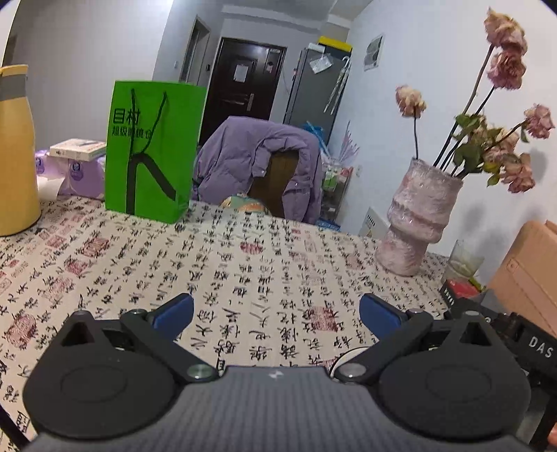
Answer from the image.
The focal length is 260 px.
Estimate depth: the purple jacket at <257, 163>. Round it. The depth is 1.13 m.
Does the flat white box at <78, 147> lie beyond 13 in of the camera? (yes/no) Yes.
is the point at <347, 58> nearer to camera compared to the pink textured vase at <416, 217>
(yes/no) No.
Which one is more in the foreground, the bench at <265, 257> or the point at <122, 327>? The point at <122, 327> is nearer.
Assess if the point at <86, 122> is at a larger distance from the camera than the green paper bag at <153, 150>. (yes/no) Yes.
